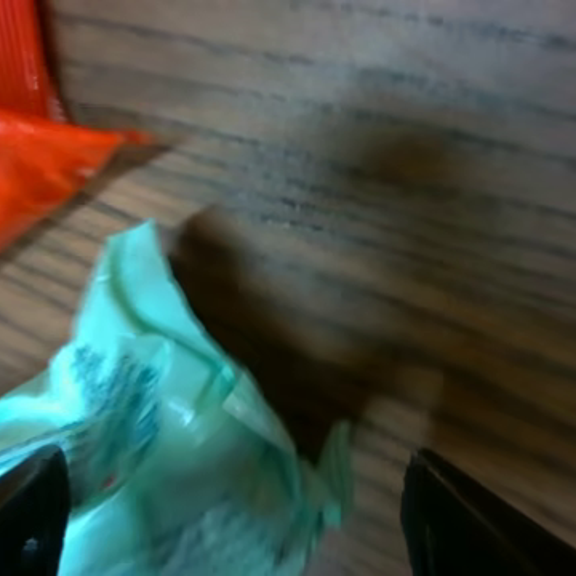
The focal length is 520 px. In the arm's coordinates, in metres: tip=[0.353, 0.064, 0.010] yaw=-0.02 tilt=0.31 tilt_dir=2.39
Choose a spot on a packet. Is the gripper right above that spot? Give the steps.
Packet: pixel (200, 498)
Going straight down, the gripper lands at: (232, 476)
Gap right in the picture: about -0.004 m
Gap up in the picture: about 0.000 m
Picture right, in the arm's axes = (cos(yaw), sin(yaw)) = (cos(-0.02), sin(-0.02)) = (1.000, -0.020)
Picture up, in the arm's axes = (-sin(yaw), cos(yaw)) = (0.020, 1.000)
Move = gap right * picture right + gap up * picture up = -0.004 * (1.000, -0.020) + 0.000 * (0.020, 1.000) = (-0.004, 0.000) m
Target = tip + move = (0.353, 0.064) + (-0.004, 0.000) = (0.349, 0.064) m
Length of the move = sqrt((-0.004)^2 + 0.000^2) = 0.004 m
Lined up (within 0.02 m)? 0.004 < 0.02, so yes
